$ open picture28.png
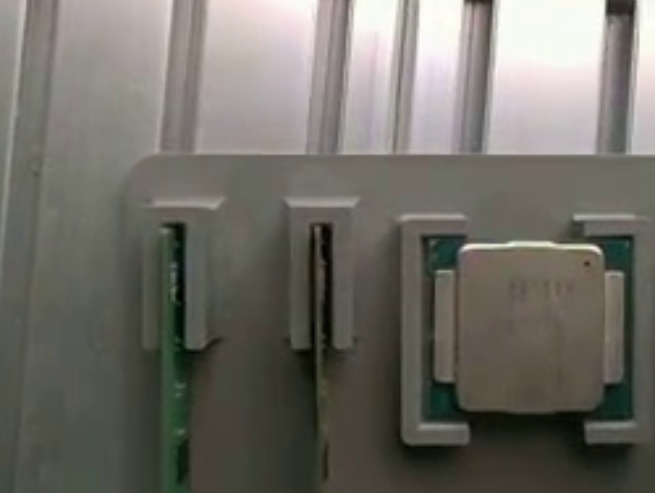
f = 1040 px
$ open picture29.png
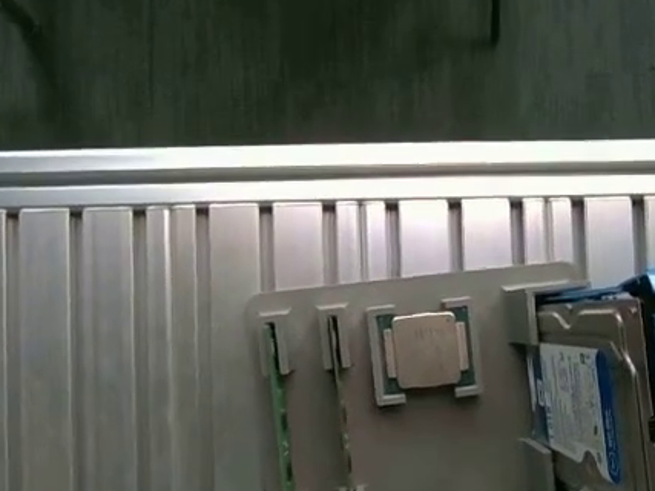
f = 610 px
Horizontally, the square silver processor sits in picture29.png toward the right.
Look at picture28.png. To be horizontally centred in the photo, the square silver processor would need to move left.
